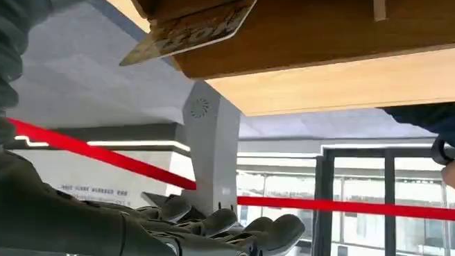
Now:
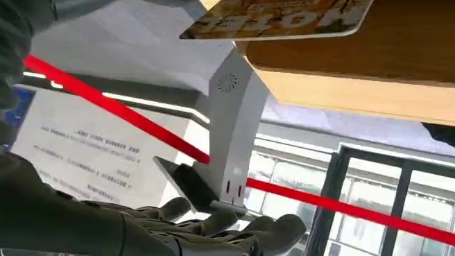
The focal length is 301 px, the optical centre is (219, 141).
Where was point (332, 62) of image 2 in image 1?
[244, 63]
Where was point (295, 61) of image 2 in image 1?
[218, 68]
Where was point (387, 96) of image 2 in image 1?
[338, 89]
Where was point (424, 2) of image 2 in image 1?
[301, 5]
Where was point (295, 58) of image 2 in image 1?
[217, 66]
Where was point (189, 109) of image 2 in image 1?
[170, 141]
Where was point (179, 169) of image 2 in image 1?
[168, 200]
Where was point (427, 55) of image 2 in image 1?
[308, 43]
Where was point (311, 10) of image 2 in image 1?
[209, 26]
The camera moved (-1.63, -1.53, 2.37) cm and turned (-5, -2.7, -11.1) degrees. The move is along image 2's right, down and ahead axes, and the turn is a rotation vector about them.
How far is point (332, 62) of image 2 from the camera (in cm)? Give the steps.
Match in image 1: (244, 63)
Lens distortion: small
Corrected for the turn = (244, 63) rotated by (5, 2.7, 11.1) degrees = (277, 42)
Disparity in x = 277 − 332 = -55 px
Pixels from centre = 277 − 219 = 58 px
Depth = (focal length × move right − pixels from centre × move ahead) ÷ disparity = (301 × (-1.63) − 58 × 2.37) ÷ (-55) = (-490.63 − 137.46) ÷ (-55) = -628.09 ÷ (-55) = 11.4 cm
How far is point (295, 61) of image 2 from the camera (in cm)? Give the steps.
Match in image 1: (218, 68)
Lens distortion: small
Corrected for the turn = (218, 68) rotated by (5, 2.7, 11.1) degrees = (249, 42)
Disparity in x = 249 − 295 = -46 px
Pixels from centre = 249 − 219 = 30 px
Depth = (focal length × move right − pixels from centre × move ahead) ÷ disparity = (301 × (-1.63) − 30 × 2.37) ÷ (-46) = (-490.63 − 71.1) ÷ (-46) = -561.73 ÷ (-46) = 12.2 cm
